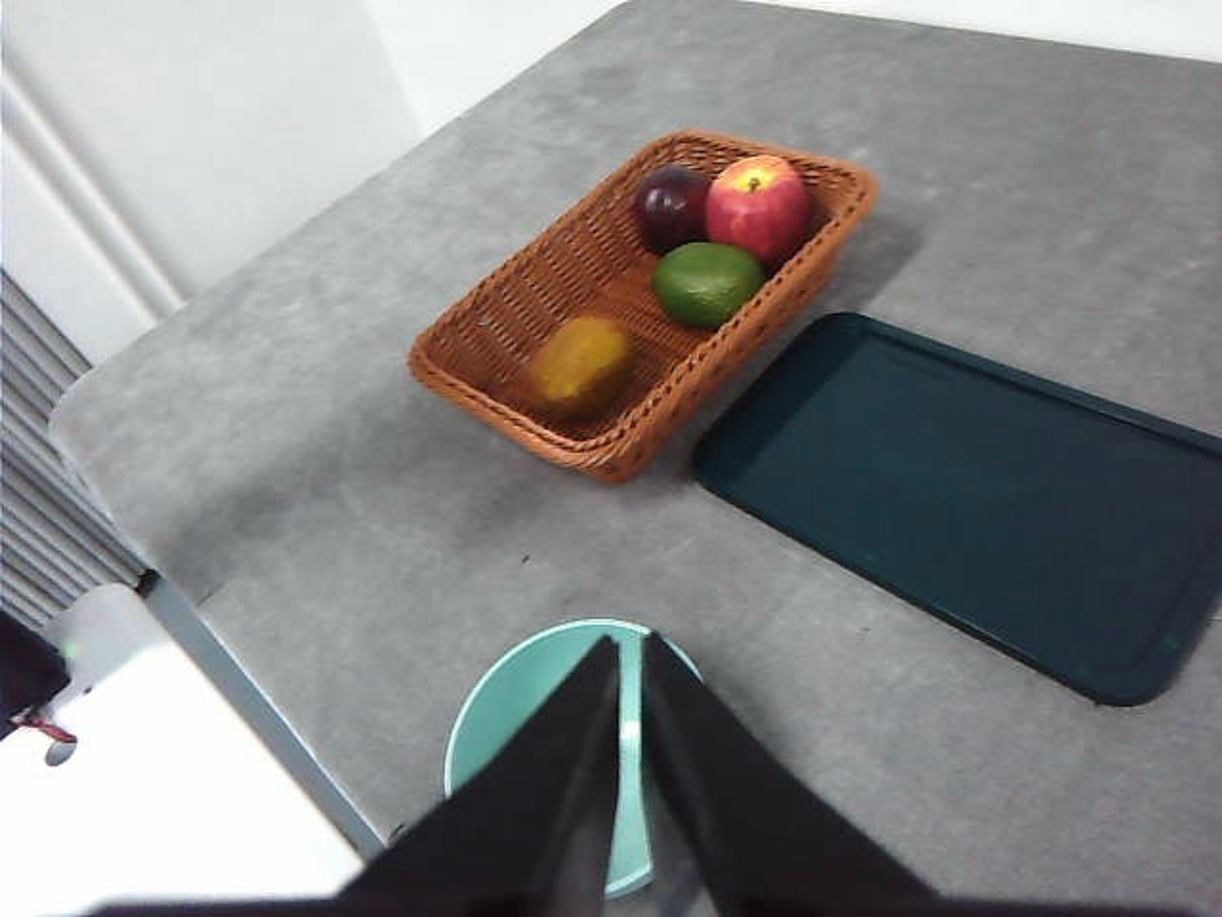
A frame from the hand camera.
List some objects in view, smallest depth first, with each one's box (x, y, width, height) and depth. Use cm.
- mint green bowl: [443, 619, 210, 279], 40.5 cm
- dark green tray: [695, 313, 527, 392], 43.0 cm
- yellow fruit: [527, 317, 107, 101], 52.2 cm
- green avocado: [653, 243, 113, 86], 54.3 cm
- red apple: [705, 155, 108, 114], 55.0 cm
- dark purple fruit: [634, 164, 76, 90], 59.1 cm
- brown wicker basket: [409, 130, 467, 351], 62.3 cm

